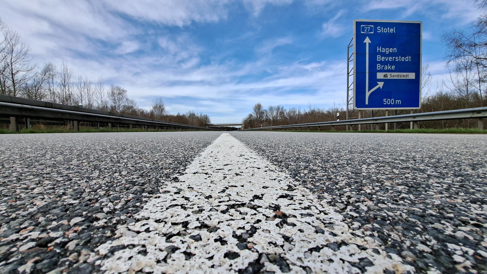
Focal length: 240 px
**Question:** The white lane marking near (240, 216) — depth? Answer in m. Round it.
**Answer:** Roughly 0.12 m.

